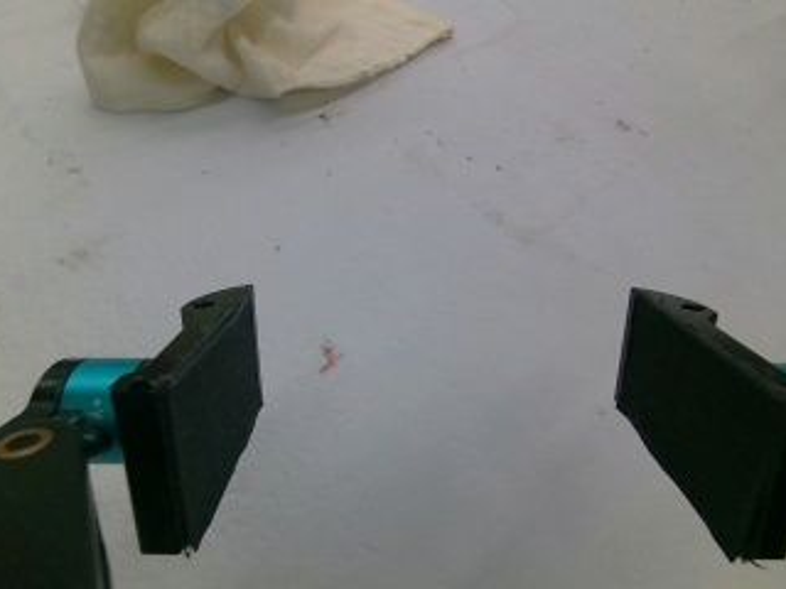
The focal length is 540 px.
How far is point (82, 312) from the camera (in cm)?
18.5
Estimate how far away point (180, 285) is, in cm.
19.3
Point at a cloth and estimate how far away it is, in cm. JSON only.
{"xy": [165, 50], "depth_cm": 23.6}
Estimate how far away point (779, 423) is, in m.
0.066
